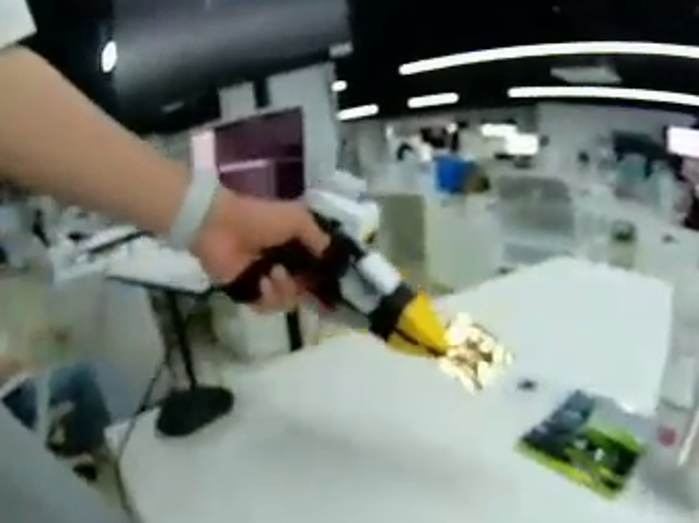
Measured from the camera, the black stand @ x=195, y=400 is 465 mm away.
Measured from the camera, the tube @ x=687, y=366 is 278 mm away.
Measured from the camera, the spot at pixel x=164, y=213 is 317 mm away.
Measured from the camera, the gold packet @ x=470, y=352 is 337 mm away.
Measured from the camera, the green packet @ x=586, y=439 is 358 mm away.
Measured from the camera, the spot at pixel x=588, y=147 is 4886 mm away.
